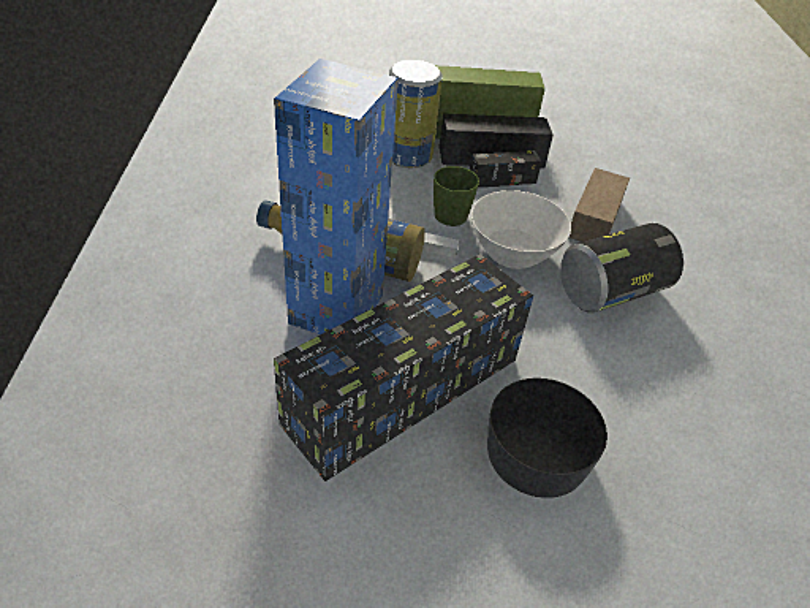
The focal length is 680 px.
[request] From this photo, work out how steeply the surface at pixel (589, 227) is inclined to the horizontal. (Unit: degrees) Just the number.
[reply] 90
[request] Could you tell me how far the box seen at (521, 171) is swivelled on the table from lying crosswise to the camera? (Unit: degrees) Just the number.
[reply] 13
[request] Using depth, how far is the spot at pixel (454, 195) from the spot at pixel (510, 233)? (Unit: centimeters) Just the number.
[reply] 8.3
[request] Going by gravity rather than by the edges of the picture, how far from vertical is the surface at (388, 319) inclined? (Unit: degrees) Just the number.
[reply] 90
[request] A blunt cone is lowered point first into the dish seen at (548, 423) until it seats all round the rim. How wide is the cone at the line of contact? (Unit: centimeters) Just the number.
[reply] 9.5
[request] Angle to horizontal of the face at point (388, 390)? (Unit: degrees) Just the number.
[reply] 89
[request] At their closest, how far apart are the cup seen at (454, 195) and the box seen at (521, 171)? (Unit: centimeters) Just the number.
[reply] 4.5
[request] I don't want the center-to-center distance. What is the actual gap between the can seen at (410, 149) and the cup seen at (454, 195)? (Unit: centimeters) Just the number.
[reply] 7.9
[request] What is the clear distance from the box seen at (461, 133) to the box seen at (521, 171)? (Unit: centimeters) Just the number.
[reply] 1.2
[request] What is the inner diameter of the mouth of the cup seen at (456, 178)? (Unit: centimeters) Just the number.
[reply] 5.0
